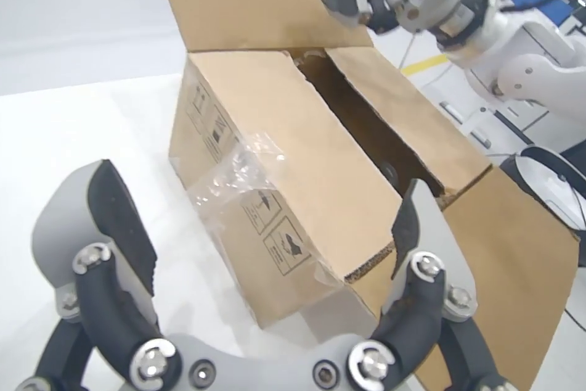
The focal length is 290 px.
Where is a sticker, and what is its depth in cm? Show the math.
Position in the image: (284, 242)
Edge pixels: (273, 228), (298, 265)
Apparent span = √((298 - 273)² + (265 - 228)²) = 45 px
Real span ≈ 3.2 cm
Depth = focal length · real span / apparent span = 290 · 3.2 / 45 = 20.6 cm
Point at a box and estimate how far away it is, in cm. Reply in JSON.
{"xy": [300, 220], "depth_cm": 20.1}
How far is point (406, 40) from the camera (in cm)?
300.7
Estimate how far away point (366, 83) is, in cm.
36.3
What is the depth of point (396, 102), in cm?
36.2
